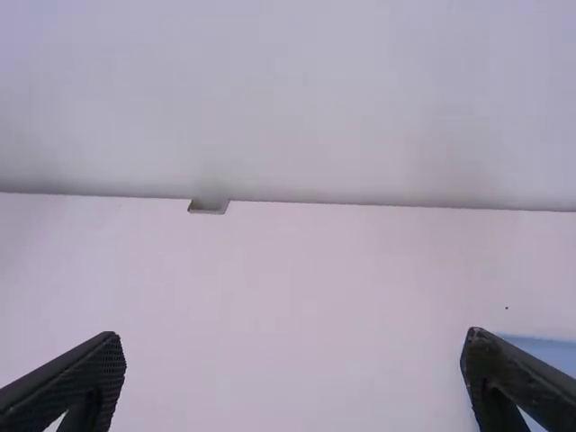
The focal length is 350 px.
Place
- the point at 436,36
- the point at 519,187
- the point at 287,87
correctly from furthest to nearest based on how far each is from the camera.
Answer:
1. the point at 519,187
2. the point at 287,87
3. the point at 436,36

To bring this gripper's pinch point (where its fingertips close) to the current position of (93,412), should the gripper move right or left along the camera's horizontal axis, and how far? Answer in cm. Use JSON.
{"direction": "left", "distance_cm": 4.7}

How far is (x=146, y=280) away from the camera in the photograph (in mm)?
480

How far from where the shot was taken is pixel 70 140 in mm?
565

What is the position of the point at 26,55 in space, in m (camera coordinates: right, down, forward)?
(-0.352, -0.221, 0.469)

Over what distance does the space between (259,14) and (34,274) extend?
0.467 meters

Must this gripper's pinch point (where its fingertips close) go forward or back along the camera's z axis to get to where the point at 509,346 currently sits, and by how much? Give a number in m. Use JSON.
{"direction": "back", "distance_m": 0.017}

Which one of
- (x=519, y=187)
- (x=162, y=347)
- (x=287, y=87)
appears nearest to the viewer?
(x=162, y=347)

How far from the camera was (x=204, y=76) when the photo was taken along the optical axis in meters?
0.453

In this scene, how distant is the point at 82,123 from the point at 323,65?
379mm

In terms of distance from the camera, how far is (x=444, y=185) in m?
0.520

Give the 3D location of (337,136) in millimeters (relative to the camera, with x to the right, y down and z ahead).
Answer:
(66, -116, 488)

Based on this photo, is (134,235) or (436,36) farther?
(134,235)

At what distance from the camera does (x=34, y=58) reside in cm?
47.0

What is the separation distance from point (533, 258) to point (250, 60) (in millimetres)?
436

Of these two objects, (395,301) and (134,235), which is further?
(134,235)

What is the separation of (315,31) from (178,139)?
0.255 meters

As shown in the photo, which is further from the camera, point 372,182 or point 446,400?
point 372,182

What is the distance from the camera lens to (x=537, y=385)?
0.066 m

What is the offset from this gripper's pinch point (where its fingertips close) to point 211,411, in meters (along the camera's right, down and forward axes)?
(-0.079, 0.160, 0.262)

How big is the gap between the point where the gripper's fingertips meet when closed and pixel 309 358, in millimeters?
314

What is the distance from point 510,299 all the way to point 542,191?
191 millimetres

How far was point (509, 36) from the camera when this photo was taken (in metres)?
0.369

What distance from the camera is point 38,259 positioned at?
52.2cm

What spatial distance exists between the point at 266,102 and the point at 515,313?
0.396 m

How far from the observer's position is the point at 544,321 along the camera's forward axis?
1.280 ft

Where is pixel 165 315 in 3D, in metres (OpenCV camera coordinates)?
(-0.155, 0.119, 0.439)
